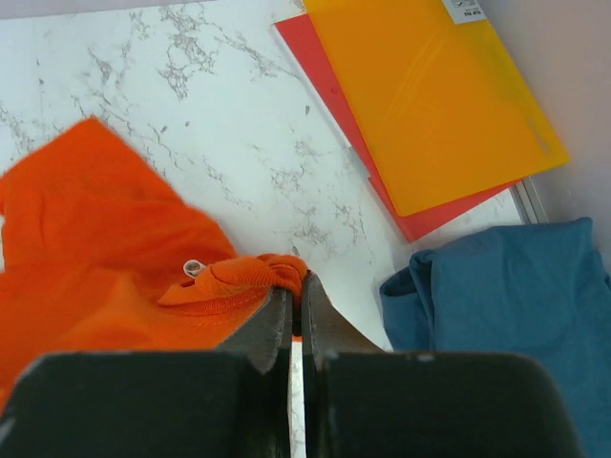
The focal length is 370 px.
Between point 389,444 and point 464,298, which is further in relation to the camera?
point 464,298

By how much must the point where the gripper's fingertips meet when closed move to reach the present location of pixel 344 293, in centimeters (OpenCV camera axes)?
(4.5, 4.7, 25.0)

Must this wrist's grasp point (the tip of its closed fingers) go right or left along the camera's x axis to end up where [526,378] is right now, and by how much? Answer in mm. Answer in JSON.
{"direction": "right", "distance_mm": 21}

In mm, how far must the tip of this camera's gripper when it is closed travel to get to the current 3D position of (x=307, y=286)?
24

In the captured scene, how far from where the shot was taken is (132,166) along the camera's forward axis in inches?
15.34

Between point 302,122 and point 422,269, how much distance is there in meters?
0.219

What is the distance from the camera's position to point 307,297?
11.5 cm

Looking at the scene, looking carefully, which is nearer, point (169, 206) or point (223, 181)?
point (169, 206)

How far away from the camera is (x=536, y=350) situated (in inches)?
15.41

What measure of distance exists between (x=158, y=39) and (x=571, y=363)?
0.597 meters

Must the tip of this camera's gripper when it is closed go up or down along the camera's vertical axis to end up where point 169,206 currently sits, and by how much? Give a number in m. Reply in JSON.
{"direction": "up", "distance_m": 0.044}

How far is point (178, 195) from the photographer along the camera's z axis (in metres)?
0.403

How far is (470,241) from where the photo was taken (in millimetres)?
398

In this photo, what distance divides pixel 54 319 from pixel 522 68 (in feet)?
1.994

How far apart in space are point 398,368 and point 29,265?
404 mm

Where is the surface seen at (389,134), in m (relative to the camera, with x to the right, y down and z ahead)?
(0.101, -0.112, 0.434)

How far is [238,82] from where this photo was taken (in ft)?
1.470

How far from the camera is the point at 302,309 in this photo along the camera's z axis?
10.9 cm

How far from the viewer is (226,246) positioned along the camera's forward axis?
376mm

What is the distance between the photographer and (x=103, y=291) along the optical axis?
1.090 ft

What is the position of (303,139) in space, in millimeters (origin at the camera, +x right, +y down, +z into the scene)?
(-1, -106, 439)

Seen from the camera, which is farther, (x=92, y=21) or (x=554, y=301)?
(x=92, y=21)

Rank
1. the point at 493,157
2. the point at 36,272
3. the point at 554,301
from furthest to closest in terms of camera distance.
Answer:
1. the point at 493,157
2. the point at 554,301
3. the point at 36,272

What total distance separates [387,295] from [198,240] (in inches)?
7.72

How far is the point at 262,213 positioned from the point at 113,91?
225mm

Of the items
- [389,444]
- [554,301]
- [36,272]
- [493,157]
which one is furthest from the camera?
[493,157]

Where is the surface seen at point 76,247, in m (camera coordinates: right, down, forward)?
(-0.213, 0.017, 0.347)
